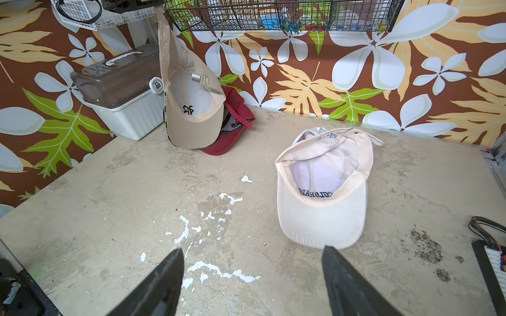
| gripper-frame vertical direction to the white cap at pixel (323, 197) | down |
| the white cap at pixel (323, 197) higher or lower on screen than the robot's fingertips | higher |
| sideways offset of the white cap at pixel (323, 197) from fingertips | 157 mm right |
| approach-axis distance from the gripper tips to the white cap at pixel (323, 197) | 257 mm |
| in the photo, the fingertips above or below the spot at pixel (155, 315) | above |
